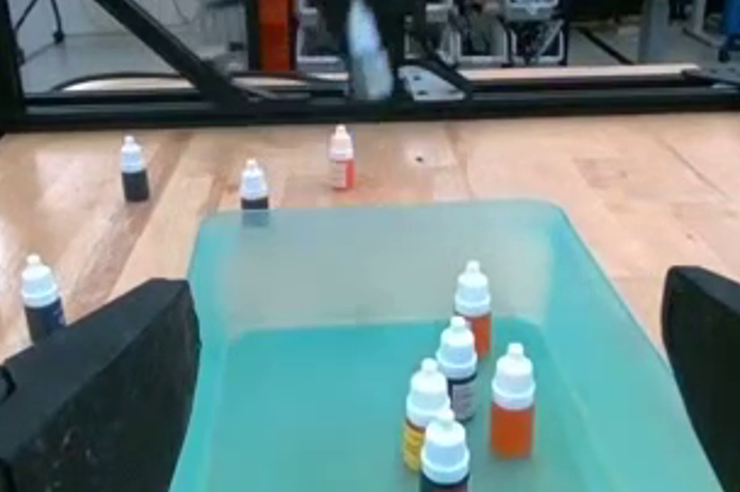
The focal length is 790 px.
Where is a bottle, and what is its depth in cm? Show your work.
Position in the image: (514, 369)
Edge pixels: (510, 457), (516, 345)
Span in the image = sqrt((516 - 510)^2 + (457 - 345)^2) = 112 px
True span ≈ 4.9 cm
Depth = focal length * true span / span in the image = 790 * 4.9 / 112 = 34.6 cm
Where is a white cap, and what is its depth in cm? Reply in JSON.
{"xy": [40, 288], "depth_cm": 40.1}
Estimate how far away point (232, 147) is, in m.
0.685
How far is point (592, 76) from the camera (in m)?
0.806
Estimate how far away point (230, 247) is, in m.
0.400
